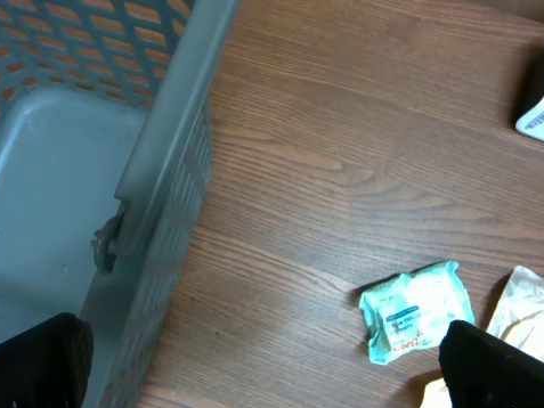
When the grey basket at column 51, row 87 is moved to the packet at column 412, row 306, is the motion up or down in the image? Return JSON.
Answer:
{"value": "down"}
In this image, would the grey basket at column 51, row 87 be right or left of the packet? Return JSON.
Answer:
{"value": "left"}
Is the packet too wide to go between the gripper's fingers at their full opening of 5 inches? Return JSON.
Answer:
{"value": false}
